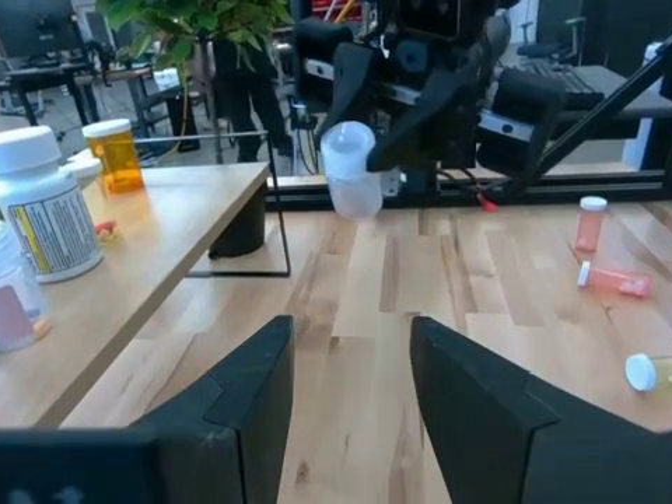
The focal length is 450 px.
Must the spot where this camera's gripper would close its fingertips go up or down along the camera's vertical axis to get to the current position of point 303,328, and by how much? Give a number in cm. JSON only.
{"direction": "down", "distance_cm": 5.9}

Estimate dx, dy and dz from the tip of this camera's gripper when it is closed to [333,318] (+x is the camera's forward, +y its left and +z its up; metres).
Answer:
(0.369, 0.007, -0.050)

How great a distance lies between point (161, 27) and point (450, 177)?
1.549ft

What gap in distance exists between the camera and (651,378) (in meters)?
0.352

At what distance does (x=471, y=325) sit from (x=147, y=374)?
1.037 ft

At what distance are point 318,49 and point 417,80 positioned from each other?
7.6 centimetres

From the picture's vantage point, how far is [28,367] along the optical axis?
213 millimetres

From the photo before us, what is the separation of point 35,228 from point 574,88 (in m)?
1.001

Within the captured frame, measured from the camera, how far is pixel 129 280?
283mm

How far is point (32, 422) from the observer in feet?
0.596

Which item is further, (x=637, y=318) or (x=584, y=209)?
(x=584, y=209)

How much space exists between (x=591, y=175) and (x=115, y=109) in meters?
4.658

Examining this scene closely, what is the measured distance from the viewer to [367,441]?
33.7cm

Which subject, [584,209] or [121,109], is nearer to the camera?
[584,209]

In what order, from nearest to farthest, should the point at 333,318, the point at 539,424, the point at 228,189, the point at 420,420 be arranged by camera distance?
the point at 539,424
the point at 420,420
the point at 228,189
the point at 333,318

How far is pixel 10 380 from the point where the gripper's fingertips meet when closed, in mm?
190

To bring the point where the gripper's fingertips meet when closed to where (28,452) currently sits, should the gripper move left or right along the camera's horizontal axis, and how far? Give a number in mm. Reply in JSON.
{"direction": "left", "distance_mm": 28}

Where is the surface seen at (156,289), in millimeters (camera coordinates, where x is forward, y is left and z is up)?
(273, 111, -23)

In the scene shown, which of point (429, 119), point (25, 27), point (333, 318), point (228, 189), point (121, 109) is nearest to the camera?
point (429, 119)

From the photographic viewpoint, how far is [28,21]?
10.609 ft

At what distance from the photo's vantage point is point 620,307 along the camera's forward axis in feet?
1.500

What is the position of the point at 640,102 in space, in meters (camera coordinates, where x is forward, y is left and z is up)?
(0.787, -0.512, 0.251)

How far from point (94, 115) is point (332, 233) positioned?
4.127 meters

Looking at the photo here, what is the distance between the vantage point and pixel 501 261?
0.553 metres

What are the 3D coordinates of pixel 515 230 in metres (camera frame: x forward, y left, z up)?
(0.621, -0.240, 0.029)

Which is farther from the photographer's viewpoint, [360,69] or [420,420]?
[420,420]

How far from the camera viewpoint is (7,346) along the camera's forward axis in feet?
0.733
